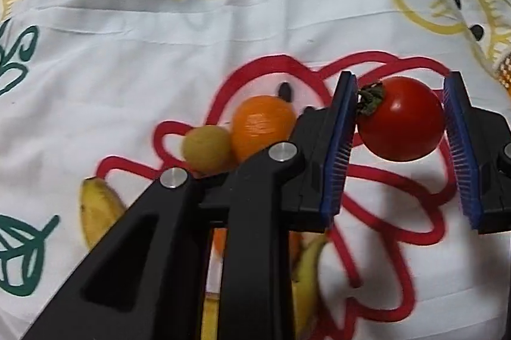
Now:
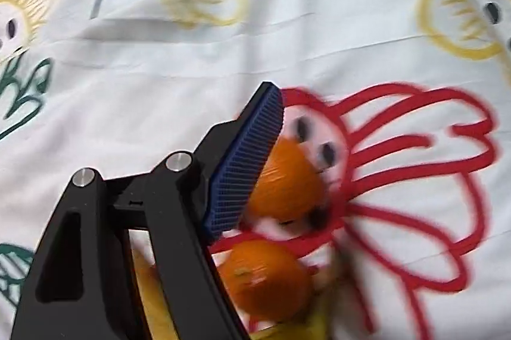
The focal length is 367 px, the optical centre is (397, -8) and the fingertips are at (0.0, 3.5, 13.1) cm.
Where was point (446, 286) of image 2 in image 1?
[423, 238]
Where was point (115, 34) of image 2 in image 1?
[104, 2]
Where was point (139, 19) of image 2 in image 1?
out of view
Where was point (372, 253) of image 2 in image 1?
[354, 208]
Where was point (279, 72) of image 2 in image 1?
[264, 40]
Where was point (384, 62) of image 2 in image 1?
[362, 33]
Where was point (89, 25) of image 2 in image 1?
out of view
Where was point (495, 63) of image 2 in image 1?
[461, 39]
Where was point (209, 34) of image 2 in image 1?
[197, 5]
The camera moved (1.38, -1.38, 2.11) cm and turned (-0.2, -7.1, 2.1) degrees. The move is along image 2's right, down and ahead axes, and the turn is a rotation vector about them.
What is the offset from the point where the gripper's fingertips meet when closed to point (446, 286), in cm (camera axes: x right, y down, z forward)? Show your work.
In image 1: (423, 238)
Lens distortion: too large to triangulate
Depth by eye ≈ 11.9 cm
Right of the camera ≈ 2.1 cm
Down from the camera ≈ 12.7 cm
From the fingertips = (right, down, depth) − fingertips = (2.1, 12.7, 11.9) − (0.0, 3.5, 13.1) = (2.1, 9.2, -1.2) cm
Would the fingertips close on that exact spot? no
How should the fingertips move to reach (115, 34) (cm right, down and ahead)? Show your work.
In image 1: (104, 2)
Lens distortion: large, but it has little effect on this depth
Without the rotation = (104, 2) rotated by (0.2, 7.1, -2.1) degrees = (173, 9)
Shift in x = 173 − 115 = 58 px
Pixels from centre = 173 − 397 = -224 px
Depth = (focal length × move right − pixels from centre × move ahead) / shift = (367 × 1.38 − (-224) × 2.11) / 58 = (506.46 − (-472.64)) / 58 = 979.1 / 58 = 16.9 cm
Right of the camera ≈ -16.8 cm
Down from the camera ≈ 2.5 cm
From the fingertips = (right, down, depth) − fingertips = (-16.8, 2.5, 16.9) − (0.0, 3.5, 13.1) = (-16.8, -1.0, 3.8) cm
Would the fingertips close on that exact spot? no
